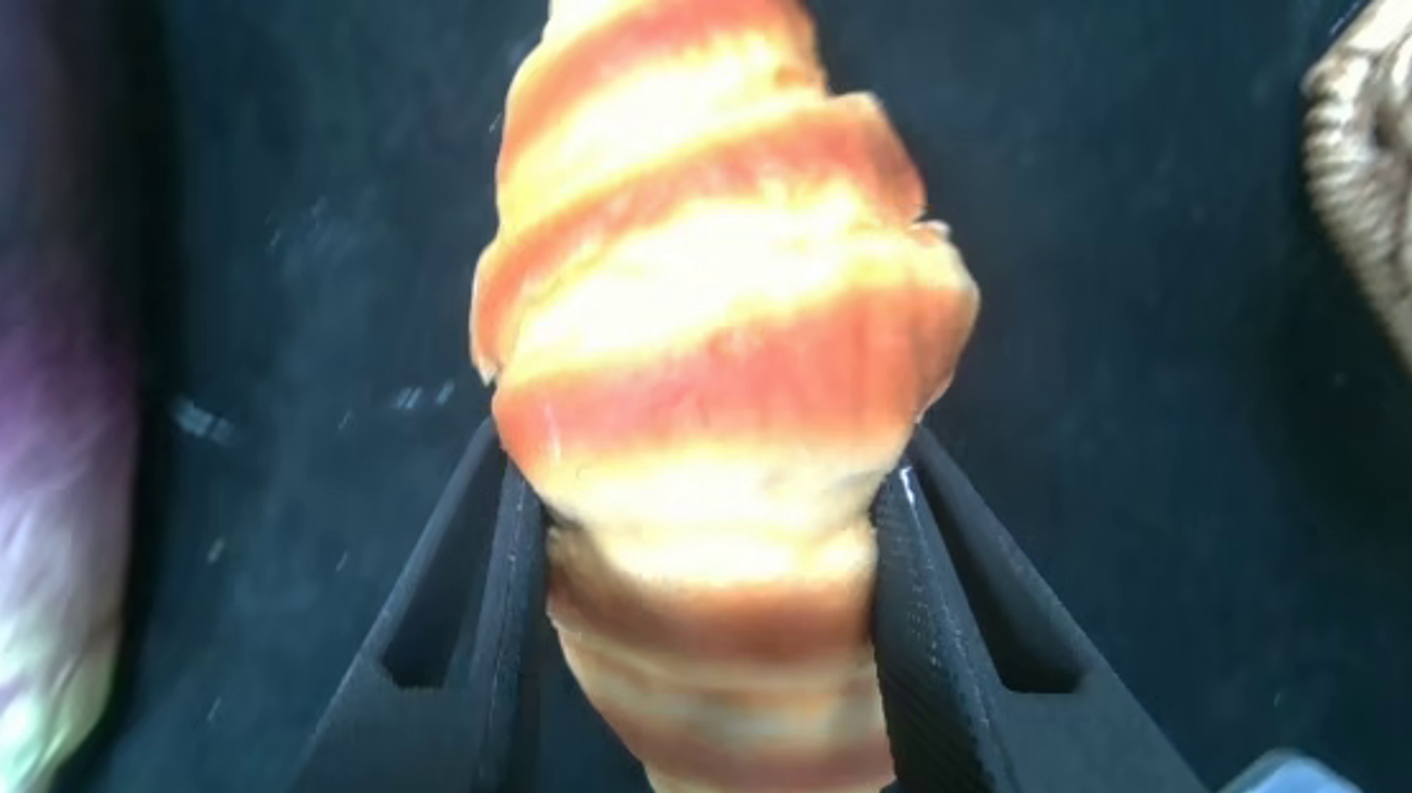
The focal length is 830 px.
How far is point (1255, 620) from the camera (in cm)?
15.2
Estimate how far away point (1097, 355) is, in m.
0.14
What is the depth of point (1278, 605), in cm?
15.2
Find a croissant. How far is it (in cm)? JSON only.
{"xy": [725, 294], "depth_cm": 8.8}
